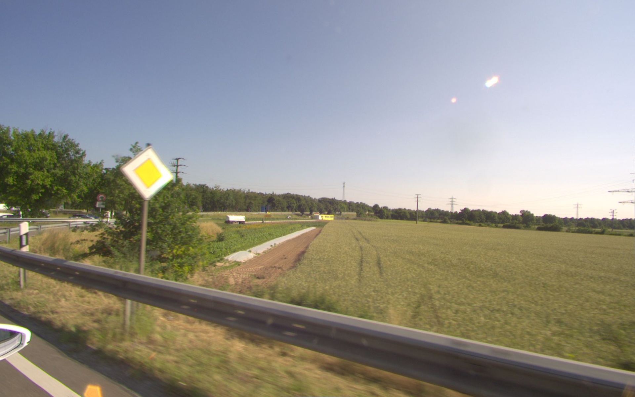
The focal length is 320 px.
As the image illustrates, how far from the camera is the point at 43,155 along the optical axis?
32.9m

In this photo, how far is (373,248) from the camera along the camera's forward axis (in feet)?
109

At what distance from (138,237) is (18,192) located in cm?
3368

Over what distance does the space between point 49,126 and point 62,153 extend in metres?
2.88

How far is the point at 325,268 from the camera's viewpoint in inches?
827

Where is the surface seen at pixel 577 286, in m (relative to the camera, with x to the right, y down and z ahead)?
(14.34, 4.35, 17.95)

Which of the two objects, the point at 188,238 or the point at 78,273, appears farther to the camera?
the point at 188,238

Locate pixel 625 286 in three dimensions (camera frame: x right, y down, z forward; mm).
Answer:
(17984, 4599, 18951)

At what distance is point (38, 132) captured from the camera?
3468cm

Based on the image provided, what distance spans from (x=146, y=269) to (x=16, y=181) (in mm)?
32329

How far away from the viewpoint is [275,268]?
2697 centimetres

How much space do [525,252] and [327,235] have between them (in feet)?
83.7

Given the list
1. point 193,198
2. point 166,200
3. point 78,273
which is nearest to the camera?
point 78,273

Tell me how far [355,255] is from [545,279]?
13.1 meters

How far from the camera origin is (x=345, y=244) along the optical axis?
35649mm

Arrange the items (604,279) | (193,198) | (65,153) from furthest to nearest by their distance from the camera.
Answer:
(65,153)
(604,279)
(193,198)

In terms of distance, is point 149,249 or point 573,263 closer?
point 149,249

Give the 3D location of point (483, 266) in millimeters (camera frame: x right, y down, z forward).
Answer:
(12101, 4362, 23788)

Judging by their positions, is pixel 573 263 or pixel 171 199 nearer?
pixel 171 199

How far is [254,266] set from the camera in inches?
1070

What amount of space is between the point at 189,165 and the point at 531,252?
4098 centimetres

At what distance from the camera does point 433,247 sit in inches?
1477

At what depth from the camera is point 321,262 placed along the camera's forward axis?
24.0m
